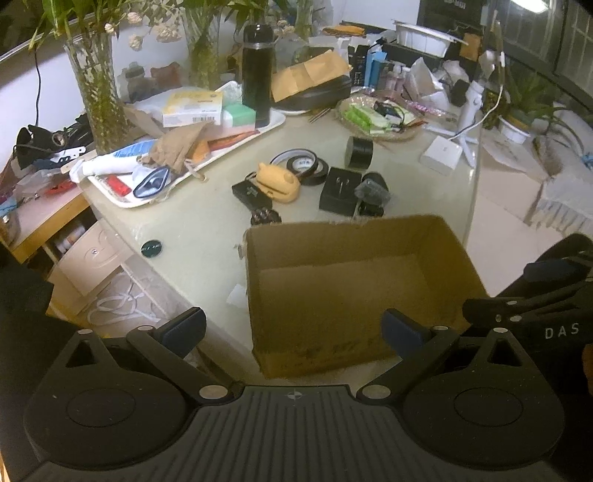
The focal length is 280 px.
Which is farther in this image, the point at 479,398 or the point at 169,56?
the point at 169,56

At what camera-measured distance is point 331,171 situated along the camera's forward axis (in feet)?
1.433

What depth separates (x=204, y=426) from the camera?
0.155ft

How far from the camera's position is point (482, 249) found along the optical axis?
101.9 cm

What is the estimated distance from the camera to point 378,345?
0.220 m

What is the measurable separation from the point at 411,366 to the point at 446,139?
70.7 centimetres

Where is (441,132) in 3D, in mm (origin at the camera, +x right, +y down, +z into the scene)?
(410, -318, 638)

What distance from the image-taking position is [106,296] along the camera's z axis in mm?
756

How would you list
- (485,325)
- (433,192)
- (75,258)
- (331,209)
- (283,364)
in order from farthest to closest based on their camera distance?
(75,258), (433,192), (331,209), (283,364), (485,325)

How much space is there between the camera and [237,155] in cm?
50.7

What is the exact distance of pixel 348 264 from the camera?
0.338 metres

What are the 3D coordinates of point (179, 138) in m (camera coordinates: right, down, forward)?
(-0.188, -0.178, 0.402)

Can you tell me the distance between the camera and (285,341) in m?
0.273

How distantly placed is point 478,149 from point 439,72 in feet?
1.534

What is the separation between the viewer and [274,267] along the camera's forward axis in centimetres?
32.5

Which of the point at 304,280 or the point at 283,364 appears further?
the point at 304,280

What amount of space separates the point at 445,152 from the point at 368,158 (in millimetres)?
241

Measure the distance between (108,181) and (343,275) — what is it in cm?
45.0

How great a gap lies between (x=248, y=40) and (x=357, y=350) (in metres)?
0.563

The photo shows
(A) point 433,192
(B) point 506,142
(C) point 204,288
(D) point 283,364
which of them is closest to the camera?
(D) point 283,364

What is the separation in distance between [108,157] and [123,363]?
50.2 cm

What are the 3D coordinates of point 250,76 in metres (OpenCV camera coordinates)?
(-0.091, -0.357, 0.495)

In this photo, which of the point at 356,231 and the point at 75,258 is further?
the point at 75,258
